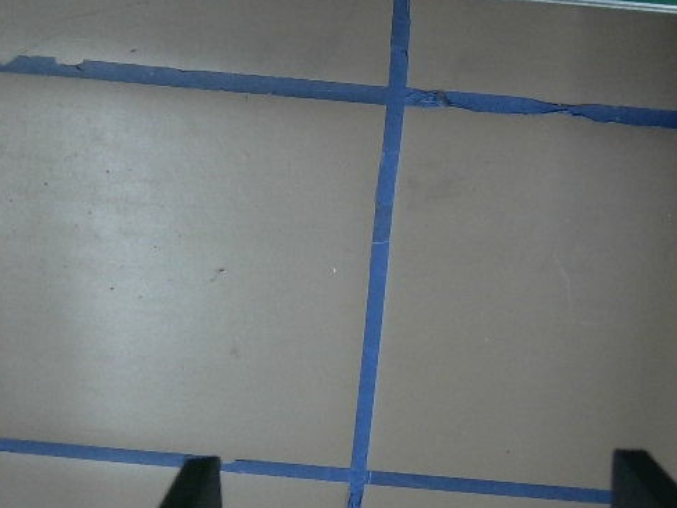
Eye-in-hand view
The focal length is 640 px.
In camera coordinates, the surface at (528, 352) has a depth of 40cm.
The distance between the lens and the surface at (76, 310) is 41cm.
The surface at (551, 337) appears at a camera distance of 39cm.
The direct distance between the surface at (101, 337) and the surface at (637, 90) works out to 35cm.
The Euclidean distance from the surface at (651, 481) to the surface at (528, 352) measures 27cm.
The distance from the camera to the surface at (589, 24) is 34cm.
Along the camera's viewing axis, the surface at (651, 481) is 13cm out.
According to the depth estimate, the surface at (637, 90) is 35cm from the camera.
